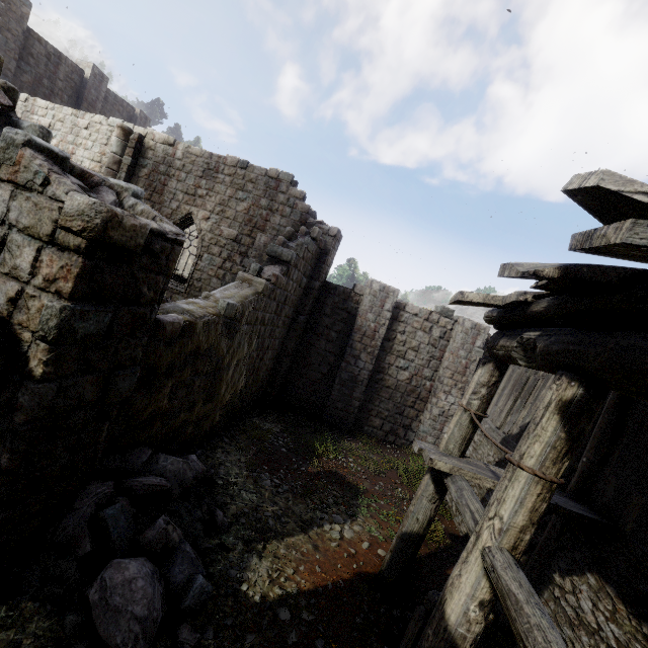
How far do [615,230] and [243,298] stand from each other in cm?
732

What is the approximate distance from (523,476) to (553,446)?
0.41m

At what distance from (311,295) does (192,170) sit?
759 cm

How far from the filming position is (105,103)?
22625 millimetres

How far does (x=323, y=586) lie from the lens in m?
5.25

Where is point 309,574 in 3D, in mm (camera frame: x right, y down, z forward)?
(-245, 4178, 5402)

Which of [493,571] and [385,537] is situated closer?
[493,571]

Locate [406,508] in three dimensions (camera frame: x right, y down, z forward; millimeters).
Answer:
(2252, 5044, 8844)

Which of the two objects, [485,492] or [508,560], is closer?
[508,560]

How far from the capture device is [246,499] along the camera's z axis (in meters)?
6.77

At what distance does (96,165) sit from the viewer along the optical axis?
14711 millimetres

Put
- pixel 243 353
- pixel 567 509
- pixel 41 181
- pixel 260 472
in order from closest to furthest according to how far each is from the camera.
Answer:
pixel 41 181
pixel 567 509
pixel 260 472
pixel 243 353

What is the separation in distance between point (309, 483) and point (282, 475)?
712 mm

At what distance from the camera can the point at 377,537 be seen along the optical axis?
7.12 metres

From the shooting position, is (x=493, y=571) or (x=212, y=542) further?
(x=212, y=542)

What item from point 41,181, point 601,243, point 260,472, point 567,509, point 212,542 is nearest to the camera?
point 601,243

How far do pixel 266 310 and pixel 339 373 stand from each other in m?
5.26

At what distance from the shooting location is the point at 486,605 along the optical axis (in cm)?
319

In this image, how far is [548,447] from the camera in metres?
3.09

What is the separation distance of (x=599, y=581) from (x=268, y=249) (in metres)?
9.63

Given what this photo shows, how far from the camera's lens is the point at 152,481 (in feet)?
17.0

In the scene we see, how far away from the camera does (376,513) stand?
26.4 feet

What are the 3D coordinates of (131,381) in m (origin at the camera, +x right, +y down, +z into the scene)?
(-2.61, 0.77, 4.39)
